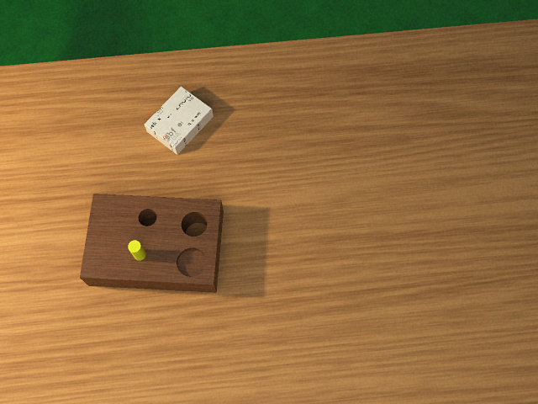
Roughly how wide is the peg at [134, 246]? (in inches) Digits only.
0.7

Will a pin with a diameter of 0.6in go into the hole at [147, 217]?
yep

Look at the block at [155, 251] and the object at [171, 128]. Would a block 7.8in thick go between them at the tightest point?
nope

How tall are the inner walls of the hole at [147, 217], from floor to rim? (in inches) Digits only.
1.8

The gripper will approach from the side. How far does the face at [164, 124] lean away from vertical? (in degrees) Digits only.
90

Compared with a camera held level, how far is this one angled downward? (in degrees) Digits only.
69

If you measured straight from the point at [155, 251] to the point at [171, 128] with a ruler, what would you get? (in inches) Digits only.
8.9

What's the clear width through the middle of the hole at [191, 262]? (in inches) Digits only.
1.8

